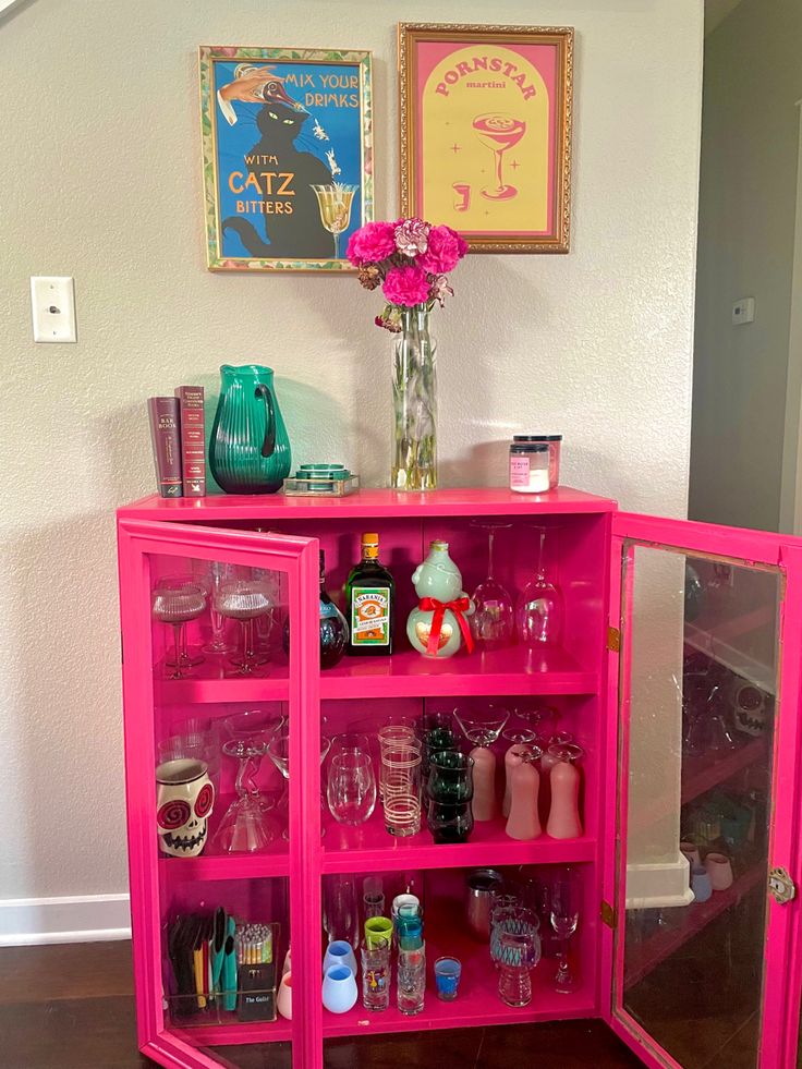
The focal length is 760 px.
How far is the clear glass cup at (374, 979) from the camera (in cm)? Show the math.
Edges: (376, 947), (376, 1012)
Real span ≈ 13.0 cm
Span in the image = 1012 - 947 = 65 px
Depth = focal length × real span / span in the image = 760 × 13.0 / 65 = 152.0 cm
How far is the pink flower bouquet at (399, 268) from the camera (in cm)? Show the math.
Edges: (346, 252), (467, 251)
Real span ≈ 23.2 cm
Span in the image = √((467 - 346)² + (252 - 251)²) = 121 px
Depth = focal length × real span / span in the image = 760 × 23.2 / 121 = 145.7 cm
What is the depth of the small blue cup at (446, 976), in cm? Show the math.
Edges: (447, 957), (447, 1001)
Real span ≈ 8.7 cm
Span in the image = 1001 - 957 = 44 px
Depth = focal length × real span / span in the image = 760 × 8.7 / 44 = 150.3 cm
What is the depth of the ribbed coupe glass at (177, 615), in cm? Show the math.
Edges: (179, 579), (179, 678)
Real span ≈ 18.2 cm
Span in the image = 678 - 579 = 99 px
Depth = focal length × real span / span in the image = 760 × 18.2 / 99 = 139.7 cm
